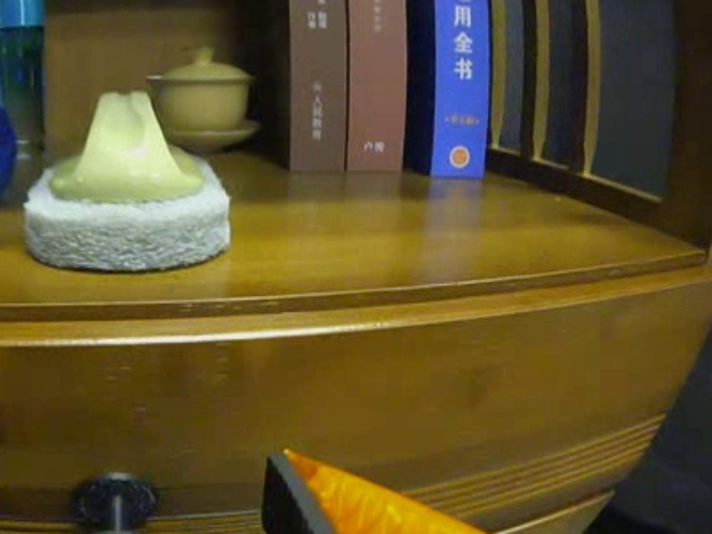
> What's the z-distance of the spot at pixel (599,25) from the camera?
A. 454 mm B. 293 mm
B. 293 mm
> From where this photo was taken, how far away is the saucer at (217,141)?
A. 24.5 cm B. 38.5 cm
B. 38.5 cm
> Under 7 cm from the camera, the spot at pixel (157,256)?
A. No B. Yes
A. No
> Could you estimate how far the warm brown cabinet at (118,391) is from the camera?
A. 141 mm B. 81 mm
A. 141 mm
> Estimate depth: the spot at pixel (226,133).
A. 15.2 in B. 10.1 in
A. 15.2 in
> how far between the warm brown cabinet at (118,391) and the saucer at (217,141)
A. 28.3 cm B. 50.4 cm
A. 28.3 cm
